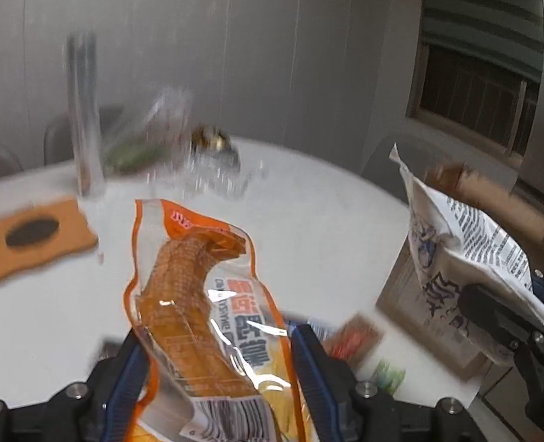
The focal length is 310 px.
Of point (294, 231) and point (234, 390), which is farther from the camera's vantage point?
point (294, 231)

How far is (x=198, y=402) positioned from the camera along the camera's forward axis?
0.09m

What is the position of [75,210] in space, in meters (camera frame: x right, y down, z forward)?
(-0.317, -0.023, 0.424)

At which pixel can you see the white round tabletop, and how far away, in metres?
(32, 322), 0.238 metres

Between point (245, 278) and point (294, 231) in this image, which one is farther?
point (294, 231)

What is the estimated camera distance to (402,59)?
170.3cm

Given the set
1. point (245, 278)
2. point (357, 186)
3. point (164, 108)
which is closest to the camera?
point (245, 278)

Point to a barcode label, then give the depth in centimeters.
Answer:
[235, 422], 9.2 centimeters

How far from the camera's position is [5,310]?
237mm

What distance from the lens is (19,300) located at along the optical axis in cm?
25.6

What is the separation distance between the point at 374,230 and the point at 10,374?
564mm

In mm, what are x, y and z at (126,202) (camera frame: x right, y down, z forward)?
(-247, -35, 482)

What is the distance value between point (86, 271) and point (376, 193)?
613 mm

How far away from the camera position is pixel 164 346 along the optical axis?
10.3cm

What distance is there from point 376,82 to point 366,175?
103.6cm

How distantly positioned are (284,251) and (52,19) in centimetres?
105.8

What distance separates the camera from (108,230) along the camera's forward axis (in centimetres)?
40.5

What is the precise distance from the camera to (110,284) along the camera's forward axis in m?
0.31

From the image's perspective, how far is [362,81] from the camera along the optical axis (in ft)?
5.88
